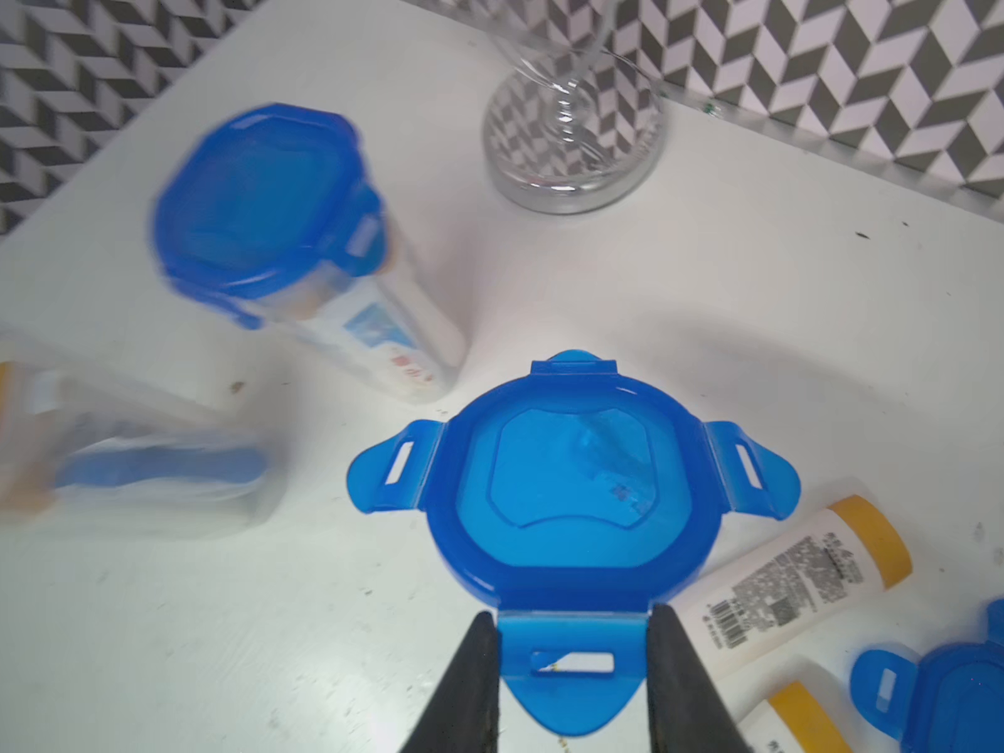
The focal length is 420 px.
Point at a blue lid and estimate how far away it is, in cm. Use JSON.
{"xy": [268, 205], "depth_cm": 16.5}
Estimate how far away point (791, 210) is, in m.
0.309
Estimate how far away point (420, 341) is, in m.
0.240
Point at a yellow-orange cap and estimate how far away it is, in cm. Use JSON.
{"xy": [862, 516], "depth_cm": 21.8}
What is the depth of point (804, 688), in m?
0.209
